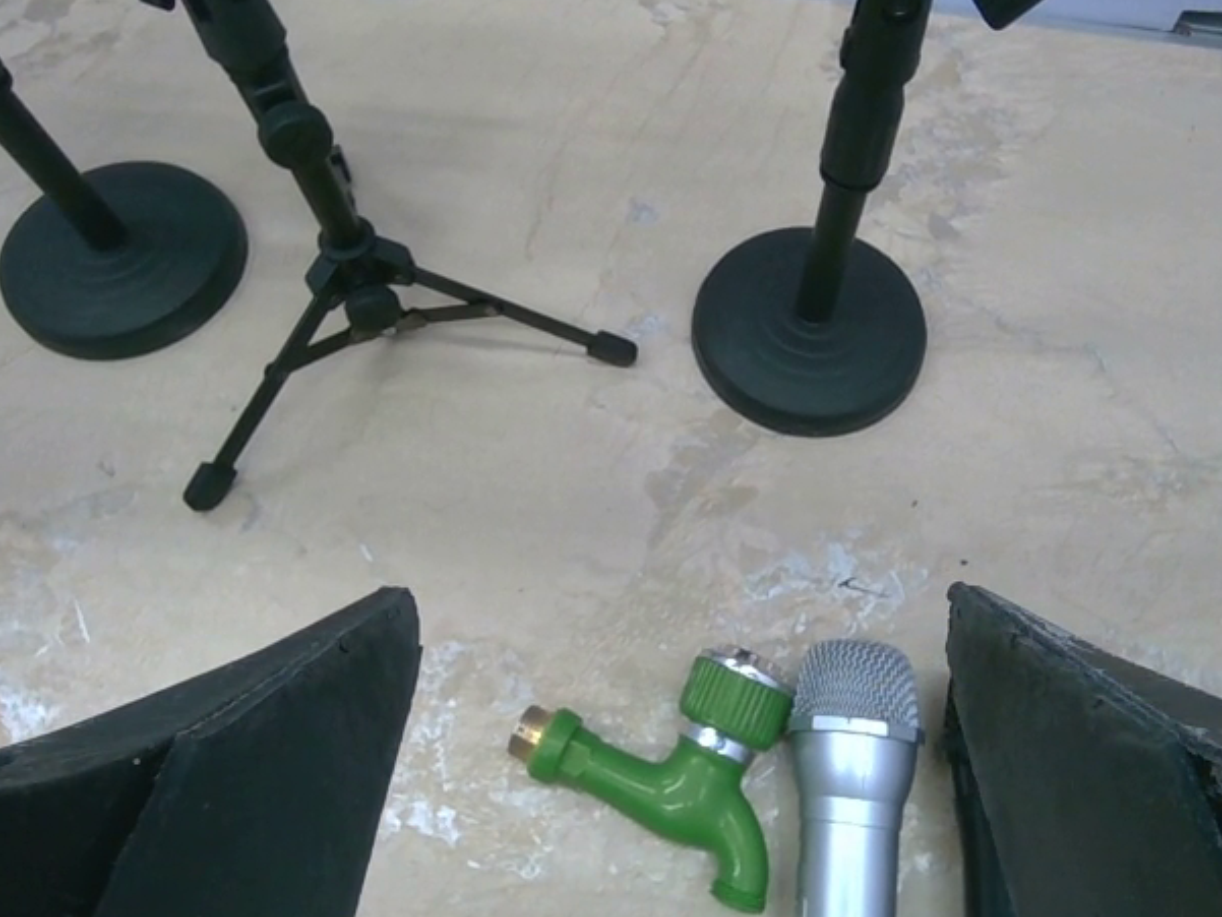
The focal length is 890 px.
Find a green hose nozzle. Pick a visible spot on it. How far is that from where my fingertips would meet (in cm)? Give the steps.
Where the fingertips would meet: pixel (682, 608), depth ~ 14.8 cm
Green hose nozzle: pixel (680, 793), depth ~ 31.2 cm
Forward = object depth - fingertip depth = 31.2 - 14.8 = 16.4 cm
Right of the fingertips ~ -0.3 cm
Down from the fingertips ~ 9.5 cm
Total distance = sqrt(forward**2 + right**2 + down**2) = sqrt(16.4**2 + (-0.3)**2 + 9.5**2) = 19.0 cm
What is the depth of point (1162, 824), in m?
0.079
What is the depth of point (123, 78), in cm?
48.3
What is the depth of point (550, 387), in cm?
40.7
